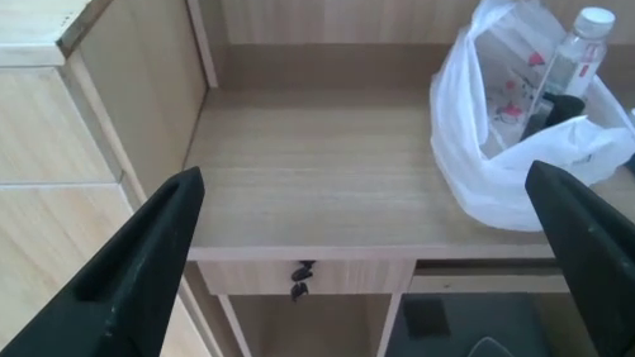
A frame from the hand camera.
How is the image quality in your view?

The scene is evenly lit but slightly soft and low in resolution.

closer to camera: the bag near x=484, y=182 or the spot at pixel x=622, y=51?

The bag near x=484, y=182

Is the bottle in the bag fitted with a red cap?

No, its cap is white.

Based on this photo, what's the distance between the spot at pixel x=622, y=51 and the bag near x=484, y=182?

Roughly 526 mm

how far away is the spot at pixel x=36, y=333 from the camera in this shot

Roughly 74 mm

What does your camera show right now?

Two dark gripper fingers reach toward a light wooden desk with a white plastic bag holding a clear bottle on its right side, a small drawer with keys in its lock below, and wooden cabinetry on the left.

